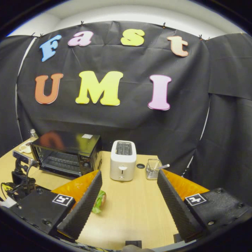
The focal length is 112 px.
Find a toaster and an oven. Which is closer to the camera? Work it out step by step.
Toaster: pixel (121, 158), depth ~ 46.1 cm
Oven: pixel (65, 152), depth ~ 40.3 cm
Depths: 40.3 < 46.1
Closer: oven
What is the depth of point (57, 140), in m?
0.484
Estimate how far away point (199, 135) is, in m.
0.803
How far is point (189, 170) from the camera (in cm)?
87.3
